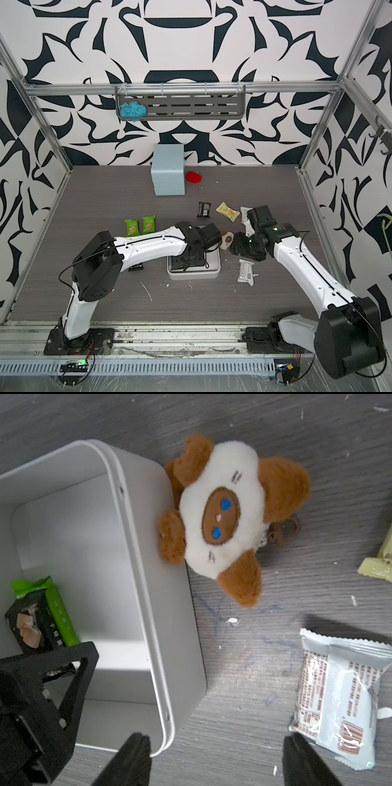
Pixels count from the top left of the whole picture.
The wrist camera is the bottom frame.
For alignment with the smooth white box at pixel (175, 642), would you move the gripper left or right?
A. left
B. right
A
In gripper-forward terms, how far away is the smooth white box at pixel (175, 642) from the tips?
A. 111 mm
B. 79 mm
B
